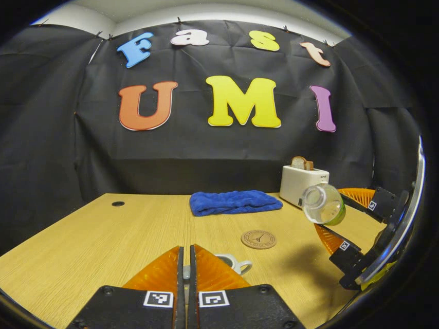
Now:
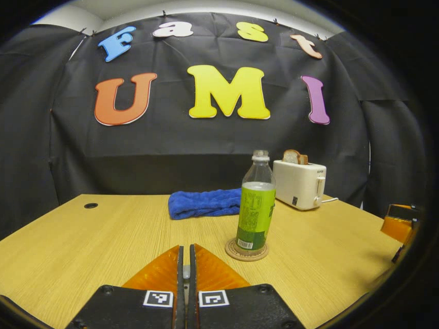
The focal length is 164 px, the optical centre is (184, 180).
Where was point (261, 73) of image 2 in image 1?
[273, 83]
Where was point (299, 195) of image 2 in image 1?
[304, 197]
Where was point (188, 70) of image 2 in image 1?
[207, 80]
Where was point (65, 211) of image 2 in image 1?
[91, 209]
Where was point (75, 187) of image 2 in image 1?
[99, 187]
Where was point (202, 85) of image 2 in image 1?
[220, 95]
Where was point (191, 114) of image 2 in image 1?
[210, 122]
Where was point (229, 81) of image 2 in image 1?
[243, 91]
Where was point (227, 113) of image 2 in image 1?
[243, 122]
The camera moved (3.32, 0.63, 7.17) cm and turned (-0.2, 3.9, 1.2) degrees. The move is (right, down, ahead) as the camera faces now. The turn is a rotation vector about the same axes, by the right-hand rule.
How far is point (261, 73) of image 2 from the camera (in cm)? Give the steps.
Same point in image 1: (273, 83)
Lens distortion: too large to triangulate
Depth ≈ 52.2 cm
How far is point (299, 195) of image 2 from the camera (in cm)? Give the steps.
Same point in image 1: (304, 197)
Lens distortion: too large to triangulate
Depth ≈ 40.4 cm
